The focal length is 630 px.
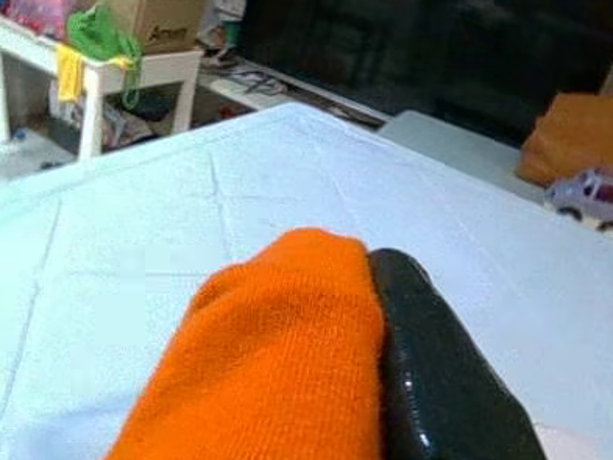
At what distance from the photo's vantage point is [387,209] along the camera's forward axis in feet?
1.832

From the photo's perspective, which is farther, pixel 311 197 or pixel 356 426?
pixel 311 197

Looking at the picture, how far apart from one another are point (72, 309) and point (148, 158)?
21.4cm

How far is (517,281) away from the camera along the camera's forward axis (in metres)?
0.503

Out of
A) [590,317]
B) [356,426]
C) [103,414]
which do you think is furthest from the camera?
[590,317]

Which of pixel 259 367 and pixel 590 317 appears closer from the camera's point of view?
pixel 259 367

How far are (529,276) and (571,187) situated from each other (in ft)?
2.866

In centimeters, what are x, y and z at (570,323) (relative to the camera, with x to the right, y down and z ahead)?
(19.3, 6.9, 46.7)

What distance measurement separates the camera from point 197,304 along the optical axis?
8.4cm

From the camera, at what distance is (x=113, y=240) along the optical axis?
393 mm

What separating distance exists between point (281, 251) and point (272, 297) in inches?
0.53

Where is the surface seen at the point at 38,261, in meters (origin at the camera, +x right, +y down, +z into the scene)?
(-0.150, 0.017, 0.352)

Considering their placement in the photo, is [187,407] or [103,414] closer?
[187,407]

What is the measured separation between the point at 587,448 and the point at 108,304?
0.271 metres

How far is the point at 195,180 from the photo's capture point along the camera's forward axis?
501 mm

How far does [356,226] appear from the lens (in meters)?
0.511

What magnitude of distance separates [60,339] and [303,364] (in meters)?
0.271

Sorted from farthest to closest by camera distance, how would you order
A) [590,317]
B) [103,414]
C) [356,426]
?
[590,317]
[103,414]
[356,426]

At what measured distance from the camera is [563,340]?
441 millimetres

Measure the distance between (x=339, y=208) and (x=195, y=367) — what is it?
18.49 inches

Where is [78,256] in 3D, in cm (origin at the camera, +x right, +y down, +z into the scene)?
(-13.3, 1.5, 36.8)

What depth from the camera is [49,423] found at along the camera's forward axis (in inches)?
10.17

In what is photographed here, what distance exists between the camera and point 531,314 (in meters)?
0.462
